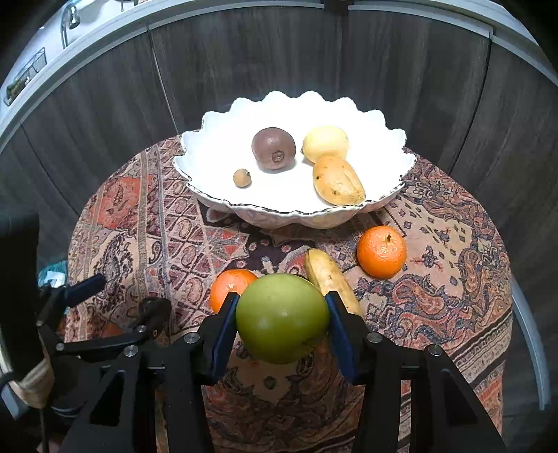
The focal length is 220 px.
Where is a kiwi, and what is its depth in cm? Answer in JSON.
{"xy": [273, 148], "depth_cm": 24.0}
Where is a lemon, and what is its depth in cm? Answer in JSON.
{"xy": [325, 143], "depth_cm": 23.9}
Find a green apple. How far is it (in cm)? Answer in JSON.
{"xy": [281, 315], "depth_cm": 8.8}
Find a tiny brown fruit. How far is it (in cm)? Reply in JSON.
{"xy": [242, 177], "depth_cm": 24.7}
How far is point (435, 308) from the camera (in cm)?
16.1
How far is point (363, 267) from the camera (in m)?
0.181
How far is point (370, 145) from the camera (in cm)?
26.4
